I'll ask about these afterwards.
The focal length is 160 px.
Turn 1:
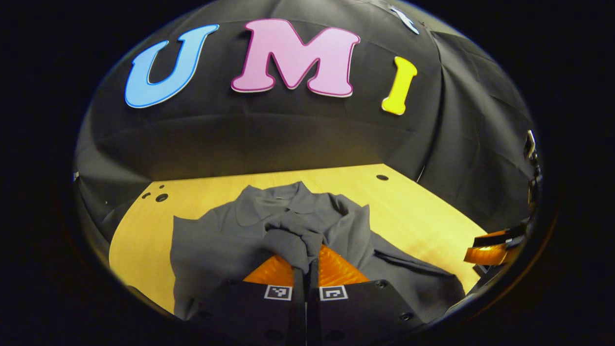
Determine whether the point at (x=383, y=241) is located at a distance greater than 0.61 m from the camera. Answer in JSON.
{"estimate": false}

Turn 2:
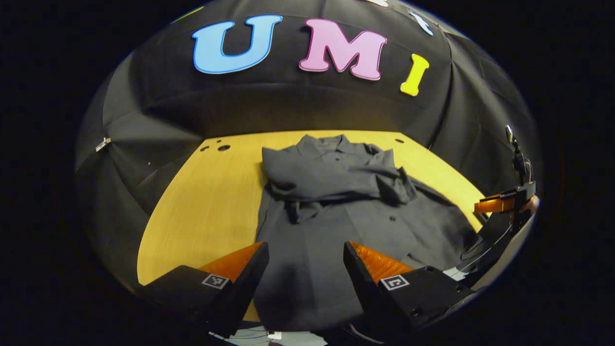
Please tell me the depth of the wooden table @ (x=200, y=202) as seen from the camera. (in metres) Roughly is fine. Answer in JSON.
{"estimate_m": 0.30}

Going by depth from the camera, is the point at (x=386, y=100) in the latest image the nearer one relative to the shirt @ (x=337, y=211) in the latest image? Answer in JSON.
{"estimate": false}

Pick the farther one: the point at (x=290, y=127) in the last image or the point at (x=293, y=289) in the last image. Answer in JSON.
{"estimate": "point at (x=290, y=127) in the last image"}

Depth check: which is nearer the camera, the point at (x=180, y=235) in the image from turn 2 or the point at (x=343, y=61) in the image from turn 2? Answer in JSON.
{"estimate": "point at (x=180, y=235) in the image from turn 2"}

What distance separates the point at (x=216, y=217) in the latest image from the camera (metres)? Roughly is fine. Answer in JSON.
{"estimate_m": 0.27}

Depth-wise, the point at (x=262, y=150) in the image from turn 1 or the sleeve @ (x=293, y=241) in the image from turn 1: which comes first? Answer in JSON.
{"estimate": "sleeve @ (x=293, y=241) in the image from turn 1"}

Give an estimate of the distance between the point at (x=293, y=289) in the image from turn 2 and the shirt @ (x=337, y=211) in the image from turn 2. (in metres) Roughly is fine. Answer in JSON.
{"estimate_m": 0.18}

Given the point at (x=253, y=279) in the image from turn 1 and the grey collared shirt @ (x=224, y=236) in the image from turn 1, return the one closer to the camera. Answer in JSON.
{"estimate": "point at (x=253, y=279) in the image from turn 1"}

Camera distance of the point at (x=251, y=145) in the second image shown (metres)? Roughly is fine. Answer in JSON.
{"estimate_m": 0.57}

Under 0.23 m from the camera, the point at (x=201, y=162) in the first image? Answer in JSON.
{"estimate": false}

